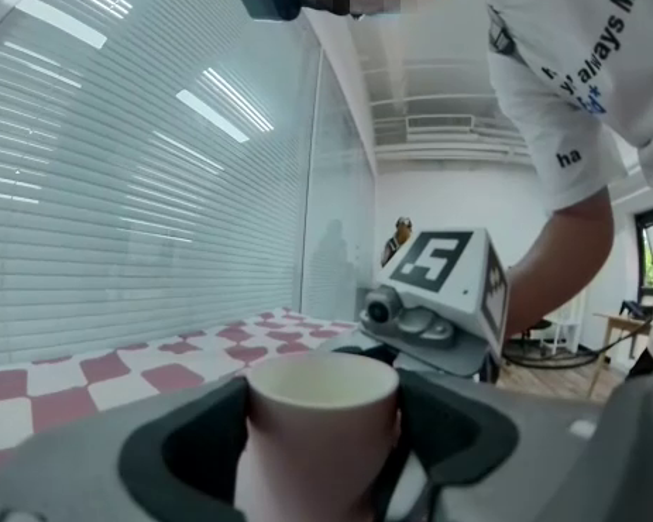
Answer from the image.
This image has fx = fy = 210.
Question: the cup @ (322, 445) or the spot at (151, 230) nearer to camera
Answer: the cup @ (322, 445)

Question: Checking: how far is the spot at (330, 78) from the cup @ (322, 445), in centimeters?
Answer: 186.1 centimetres

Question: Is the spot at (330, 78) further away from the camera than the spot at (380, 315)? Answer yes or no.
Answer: yes

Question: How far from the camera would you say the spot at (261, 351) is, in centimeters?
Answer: 39.6 centimetres

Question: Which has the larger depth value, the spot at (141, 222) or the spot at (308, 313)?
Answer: the spot at (308, 313)

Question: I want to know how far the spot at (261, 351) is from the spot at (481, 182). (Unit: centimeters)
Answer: 389.0 centimetres

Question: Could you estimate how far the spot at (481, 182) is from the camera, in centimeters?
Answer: 290.1 centimetres

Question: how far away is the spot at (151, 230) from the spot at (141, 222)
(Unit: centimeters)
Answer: 2.7 centimetres

